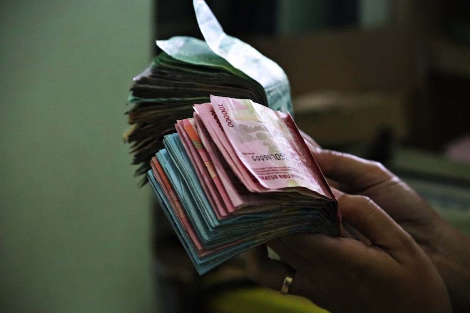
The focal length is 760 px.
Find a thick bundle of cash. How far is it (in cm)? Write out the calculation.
Position in the image: (239, 180)
Opposite edges: (152, 163), (335, 200)
Size in the image = √((335 − 152)² + (200 − 163)²) = 187 px
True size ≈ 8.8 cm
Depth = focal length × true size ÷ size in the image = 760 × 8.8 ÷ 187 = 35.8 cm
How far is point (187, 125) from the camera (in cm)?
36.3
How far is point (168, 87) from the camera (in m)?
0.41
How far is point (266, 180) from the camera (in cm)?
34.6
